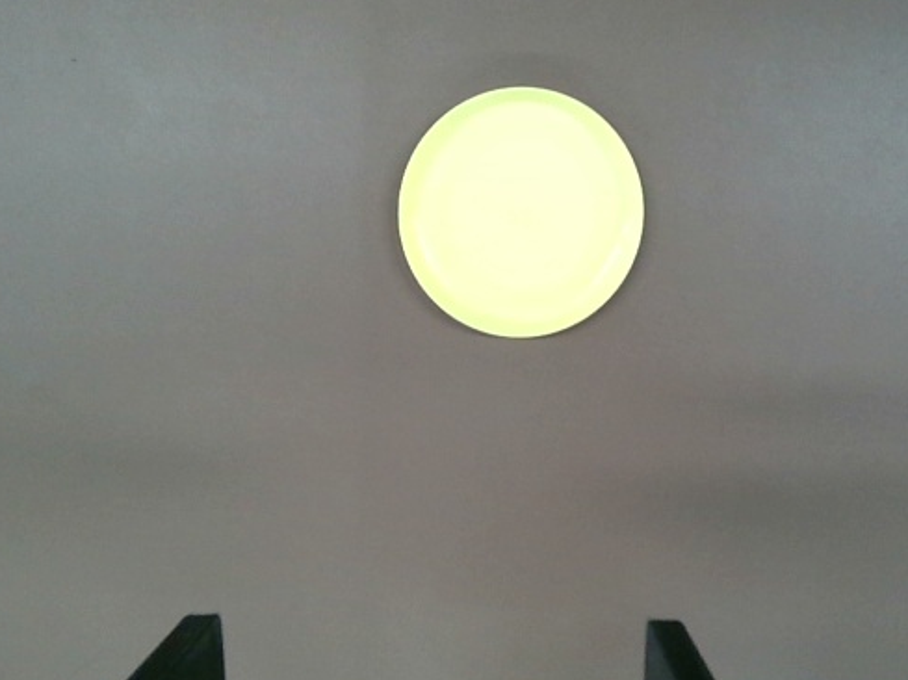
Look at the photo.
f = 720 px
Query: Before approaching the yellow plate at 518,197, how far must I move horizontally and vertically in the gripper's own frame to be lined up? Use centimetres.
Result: right: 3.7, up: 15.0
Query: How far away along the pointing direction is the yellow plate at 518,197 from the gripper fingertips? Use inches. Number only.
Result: 16.0
